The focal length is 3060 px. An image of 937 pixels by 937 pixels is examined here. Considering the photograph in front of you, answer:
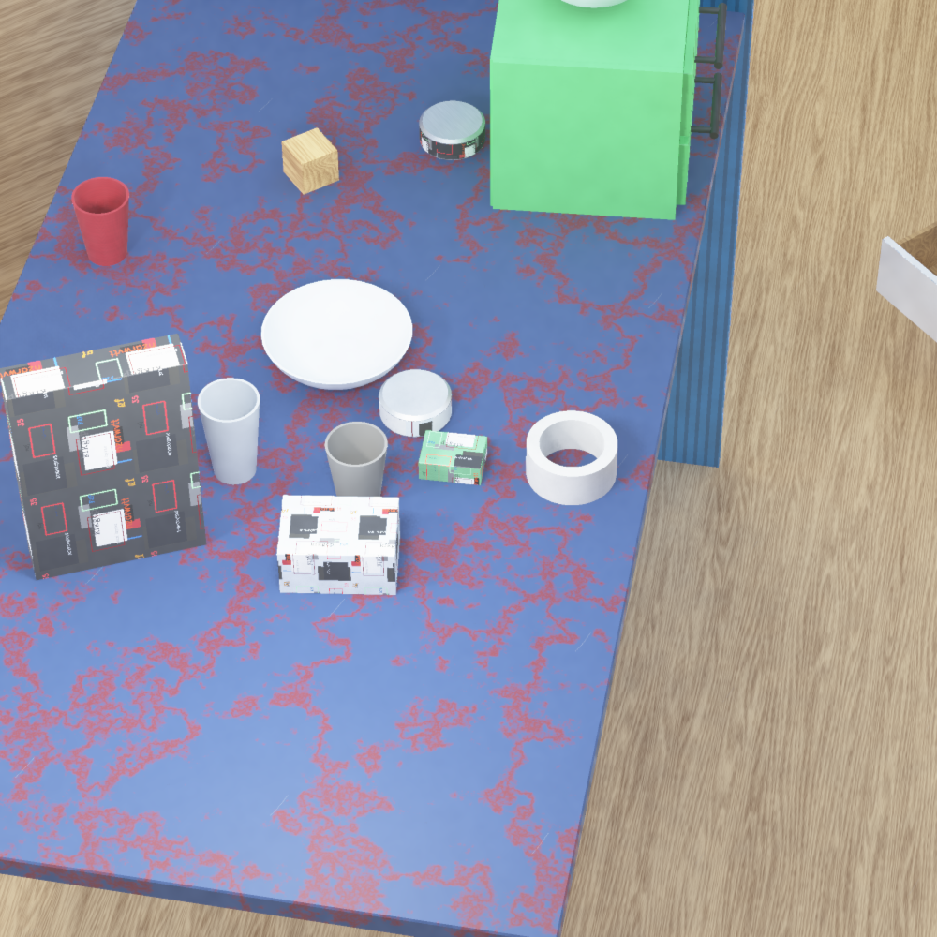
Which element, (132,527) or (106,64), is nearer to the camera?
(132,527)

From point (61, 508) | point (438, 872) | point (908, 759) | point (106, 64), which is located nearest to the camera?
point (438, 872)

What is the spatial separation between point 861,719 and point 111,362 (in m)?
1.576

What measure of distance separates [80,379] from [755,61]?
2.484 meters

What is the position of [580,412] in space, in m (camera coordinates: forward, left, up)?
(3.550, -0.130, 0.065)

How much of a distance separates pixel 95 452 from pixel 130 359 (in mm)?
119

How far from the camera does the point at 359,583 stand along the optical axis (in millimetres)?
3409

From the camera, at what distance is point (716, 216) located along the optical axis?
14.463 ft

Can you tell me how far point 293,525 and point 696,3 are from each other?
88.6 cm

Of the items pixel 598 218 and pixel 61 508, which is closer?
pixel 61 508

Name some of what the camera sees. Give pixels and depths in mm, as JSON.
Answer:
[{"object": "box", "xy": [338, 544], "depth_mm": 3387}, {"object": "can", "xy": [415, 403], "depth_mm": 3581}]

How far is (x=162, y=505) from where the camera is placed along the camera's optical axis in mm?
3411

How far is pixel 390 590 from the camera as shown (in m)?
3.417

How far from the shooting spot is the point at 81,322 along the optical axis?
12.238 ft

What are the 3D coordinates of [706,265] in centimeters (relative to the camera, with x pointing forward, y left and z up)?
(448.0, -34.9, 29.7)

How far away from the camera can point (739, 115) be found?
4266 millimetres

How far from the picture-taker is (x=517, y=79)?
3.712 m

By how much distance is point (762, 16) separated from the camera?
5557 mm
